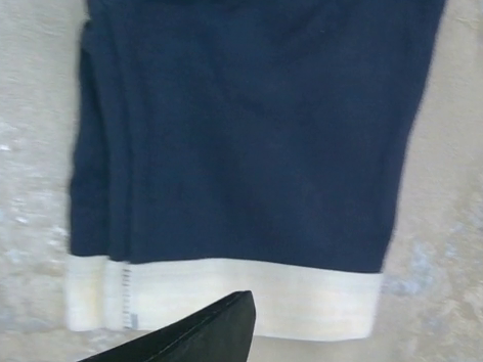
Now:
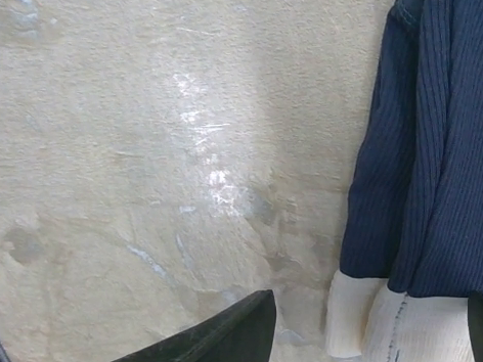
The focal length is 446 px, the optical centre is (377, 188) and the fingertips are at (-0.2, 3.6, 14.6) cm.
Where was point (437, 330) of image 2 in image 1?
[165, 291]
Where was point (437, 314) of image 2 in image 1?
[162, 277]
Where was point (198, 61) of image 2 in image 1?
out of view
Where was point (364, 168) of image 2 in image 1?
[79, 166]
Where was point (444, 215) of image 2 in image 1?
[142, 194]
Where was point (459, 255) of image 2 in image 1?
[166, 226]
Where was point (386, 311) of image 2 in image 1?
[113, 281]
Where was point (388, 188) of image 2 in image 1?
[100, 180]
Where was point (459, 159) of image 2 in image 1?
[145, 148]
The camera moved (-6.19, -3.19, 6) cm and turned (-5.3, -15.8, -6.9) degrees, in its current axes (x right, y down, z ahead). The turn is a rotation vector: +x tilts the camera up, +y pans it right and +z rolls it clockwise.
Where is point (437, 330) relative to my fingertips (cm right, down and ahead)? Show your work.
In image 1: (165, 291)
Lens distortion: small
With the camera's turn undone = (165, 291) rotated by (5.3, 15.8, 6.9) degrees = (296, 225)
Disparity in x = 296 - 437 = -141 px
Pixels from centre = 296 - 377 = -81 px
Depth = (focal length · move right - pixels from centre · move ahead) / disparity = (446 · (-6.19) - (-81) · 6) / (-141) = (-2760.74 - (-486)) / (-141) = -2274.74 / (-141) = 16.1 cm
Right of the camera = (x - centre x) · depth / focal length = (437 - 377) · 16.1 / 446 = 2.2 cm
Down from the camera = (y - centre y) · depth / focal length = (330 - 188) · 16.1 / 446 = 5.1 cm
From the fingertips = (right, down, depth) - fingertips = (2.2, 5.1, 16.1) - (-0.2, 3.6, 14.6) = (2.4, 1.5, 1.5) cm
Between the fingers? no
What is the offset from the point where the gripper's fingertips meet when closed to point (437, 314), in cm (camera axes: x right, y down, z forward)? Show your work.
In image 1: (162, 277)
Lens distortion: small
With the camera's turn undone = (162, 277) rotated by (5.3, 15.8, 6.9) degrees = (295, 212)
Disparity in x = 295 - 437 = -142 px
Pixels from centre = 295 - 377 = -82 px
Depth = (focal length · move right - pixels from centre · move ahead) / disparity = (446 · (-6.19) - (-82) · 6) / (-142) = (-2760.74 - (-492)) / (-142) = -2268.74 / (-142) = 16.0 cm
Right of the camera = (x - centre x) · depth / focal length = (437 - 377) · 16.0 / 446 = 2.2 cm
Down from the camera = (y - centre y) · depth / focal length = (314 - 188) · 16.0 / 446 = 4.5 cm
From the fingertips = (right, down, depth) - fingertips = (2.2, 4.5, 16.0) - (-0.2, 3.6, 14.6) = (2.4, 0.9, 1.4) cm
Between the fingers? maybe
